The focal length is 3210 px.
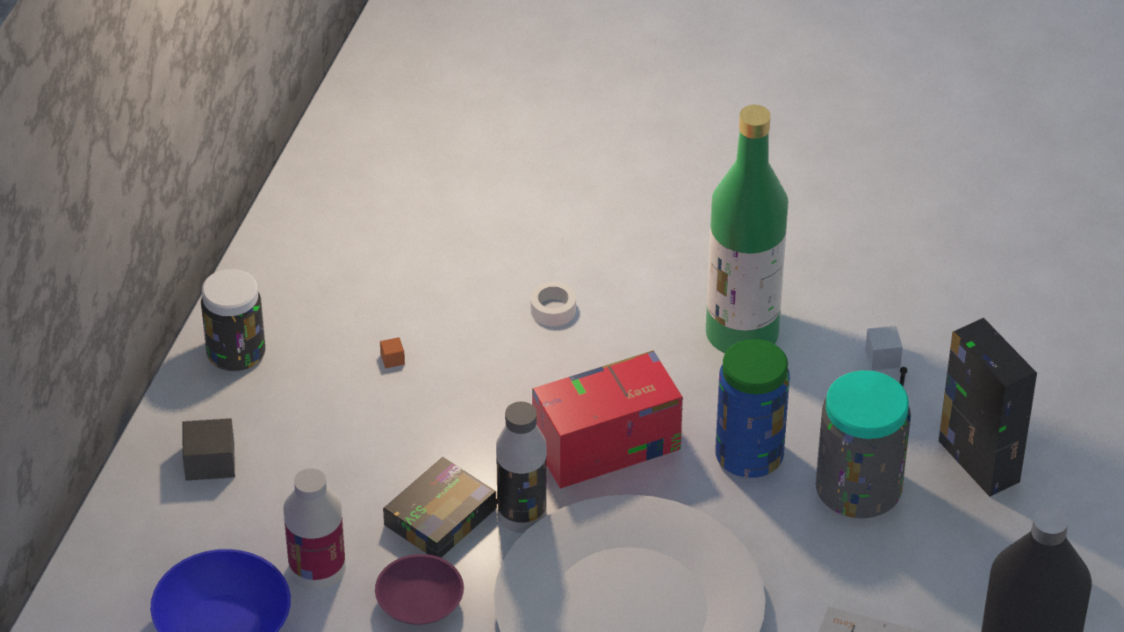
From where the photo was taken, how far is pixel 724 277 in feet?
10.551

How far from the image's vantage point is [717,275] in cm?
322.2

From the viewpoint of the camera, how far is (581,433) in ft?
10.228

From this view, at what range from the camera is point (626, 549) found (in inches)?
122.25

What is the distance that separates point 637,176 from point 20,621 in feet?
2.806

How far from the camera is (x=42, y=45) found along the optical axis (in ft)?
9.373

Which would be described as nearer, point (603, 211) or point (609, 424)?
point (609, 424)

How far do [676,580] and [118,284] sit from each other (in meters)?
0.627

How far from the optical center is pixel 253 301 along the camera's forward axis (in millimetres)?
3217

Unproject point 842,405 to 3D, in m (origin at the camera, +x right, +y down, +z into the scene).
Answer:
(0.268, 0.085, 3.064)

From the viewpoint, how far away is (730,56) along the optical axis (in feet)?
11.847

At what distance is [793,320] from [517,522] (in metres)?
0.403

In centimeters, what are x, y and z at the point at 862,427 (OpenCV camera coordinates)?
(28.5, 10.5, 304.4)

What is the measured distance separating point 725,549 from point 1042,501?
0.324 m

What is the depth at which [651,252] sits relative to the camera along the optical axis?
3.394 metres

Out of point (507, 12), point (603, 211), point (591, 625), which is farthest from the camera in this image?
point (507, 12)
